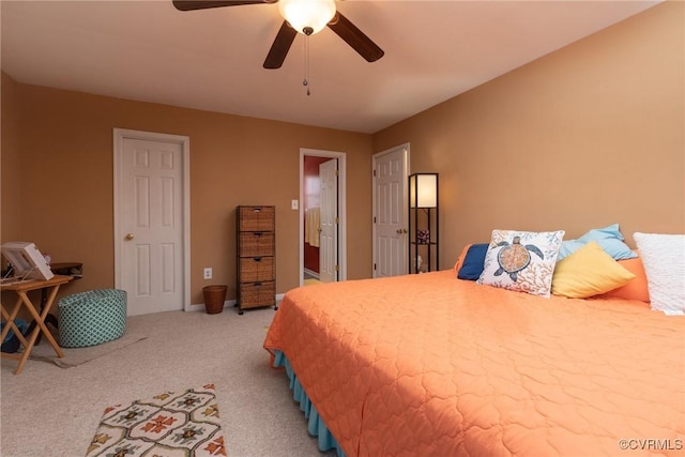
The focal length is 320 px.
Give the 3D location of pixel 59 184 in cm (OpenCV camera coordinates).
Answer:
(-276, -43, 310)

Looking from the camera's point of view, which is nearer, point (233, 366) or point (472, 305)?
point (472, 305)

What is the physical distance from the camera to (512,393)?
0.77 metres

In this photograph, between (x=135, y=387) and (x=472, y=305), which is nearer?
(x=472, y=305)

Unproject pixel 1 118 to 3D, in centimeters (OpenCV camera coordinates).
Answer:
(-279, -90, 260)

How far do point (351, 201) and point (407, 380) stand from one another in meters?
3.77

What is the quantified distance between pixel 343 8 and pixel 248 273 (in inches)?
108

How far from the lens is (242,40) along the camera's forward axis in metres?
2.26

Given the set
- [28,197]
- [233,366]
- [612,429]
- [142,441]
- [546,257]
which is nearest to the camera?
[612,429]

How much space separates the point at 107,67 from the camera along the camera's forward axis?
8.71 ft

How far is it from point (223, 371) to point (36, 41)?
2679mm

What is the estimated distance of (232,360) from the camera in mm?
2354

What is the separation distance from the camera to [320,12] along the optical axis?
5.10ft

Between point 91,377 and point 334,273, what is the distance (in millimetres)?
3122

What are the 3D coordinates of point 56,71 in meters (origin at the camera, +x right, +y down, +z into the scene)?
(-2.44, -1.34, 2.71)

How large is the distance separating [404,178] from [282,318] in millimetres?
2634

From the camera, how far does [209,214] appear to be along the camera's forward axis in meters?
3.76

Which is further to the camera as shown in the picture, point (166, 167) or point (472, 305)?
point (166, 167)

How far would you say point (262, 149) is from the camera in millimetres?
4035

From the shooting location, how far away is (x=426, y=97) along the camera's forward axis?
131 inches

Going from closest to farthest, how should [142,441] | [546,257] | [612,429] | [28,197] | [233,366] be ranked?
[612,429] < [142,441] < [546,257] < [233,366] < [28,197]

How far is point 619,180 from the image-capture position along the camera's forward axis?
81.4 inches

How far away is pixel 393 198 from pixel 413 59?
1950mm
